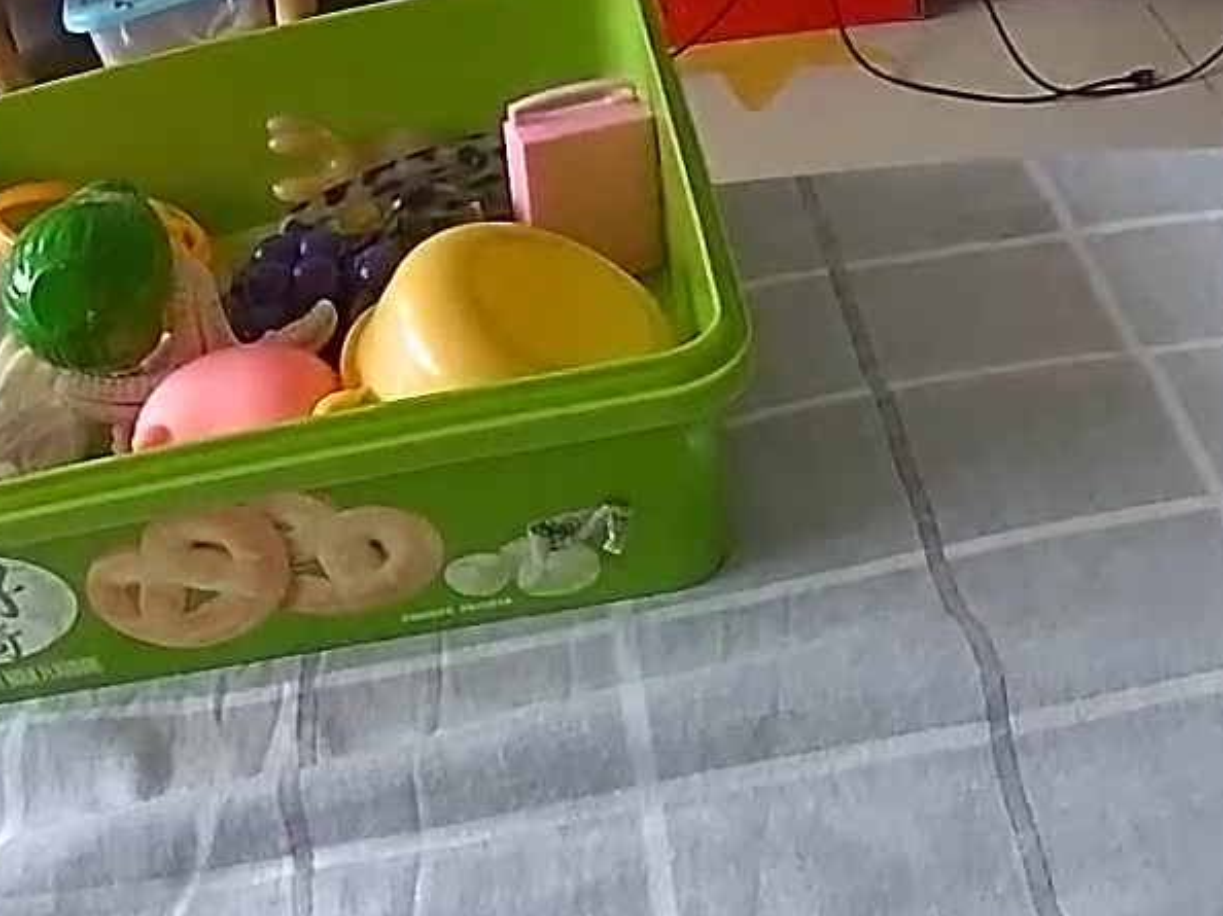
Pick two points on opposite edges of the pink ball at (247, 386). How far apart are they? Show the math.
Physical size ≈ 4.3 cm
Edges: (143, 408), (334, 368)
Apparent size = √((334 - 143)² + (408 - 368)²) = 195 px
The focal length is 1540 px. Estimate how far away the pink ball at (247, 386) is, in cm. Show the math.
Depth = focal length × physical size / apparent size = 1540 × 4.3 / 195 = 34.0 cm
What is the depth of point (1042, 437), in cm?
35.3
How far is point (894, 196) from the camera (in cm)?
43.3
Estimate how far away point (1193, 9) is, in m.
1.087
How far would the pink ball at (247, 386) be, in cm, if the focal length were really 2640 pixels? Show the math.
Depth = focal length × physical size / apparent size = 2640 × 4.3 / 195 = 58.2 cm
